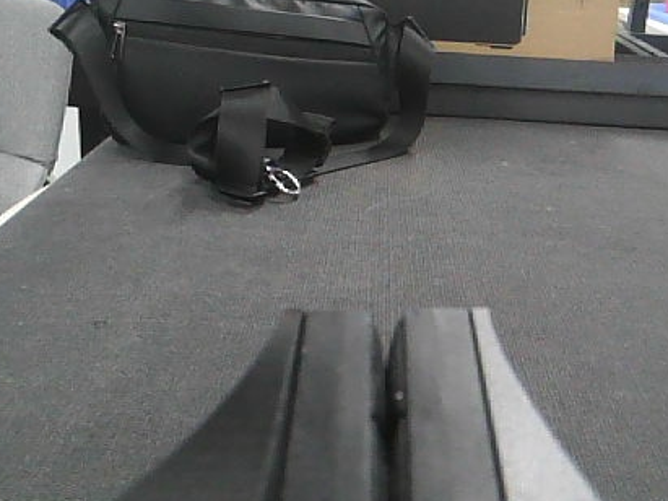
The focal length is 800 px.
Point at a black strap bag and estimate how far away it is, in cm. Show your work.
Location: (322, 88)
Edge pixels: (80, 65), (423, 114)
Apparent size = sqrt((423 - 80)**2 + (114 - 65)**2) = 346 px
Physical size ~ 32.1 cm
Depth = focal length * physical size / apparent size = 800 * 32.1 / 346 = 74.2 cm
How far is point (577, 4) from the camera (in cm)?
90.0
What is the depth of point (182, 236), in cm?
56.5
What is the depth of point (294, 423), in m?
0.083
